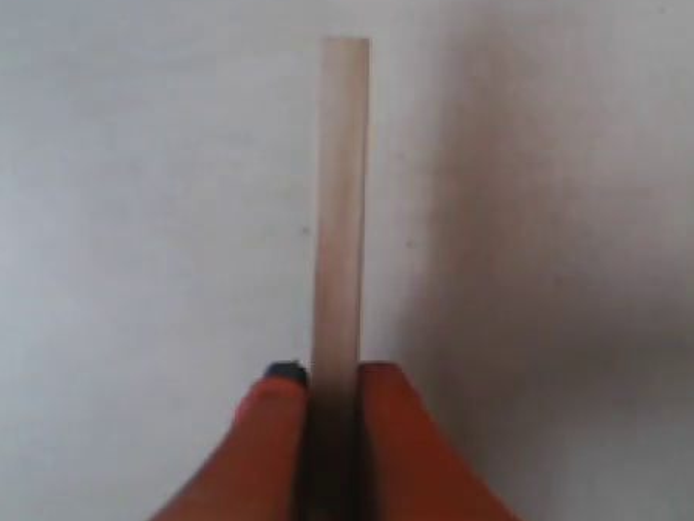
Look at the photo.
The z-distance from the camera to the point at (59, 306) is 14.4 cm.
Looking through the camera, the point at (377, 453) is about 8.9 cm away.
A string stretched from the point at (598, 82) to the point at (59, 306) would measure 10.4 cm.
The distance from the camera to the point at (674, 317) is 13.1 cm.
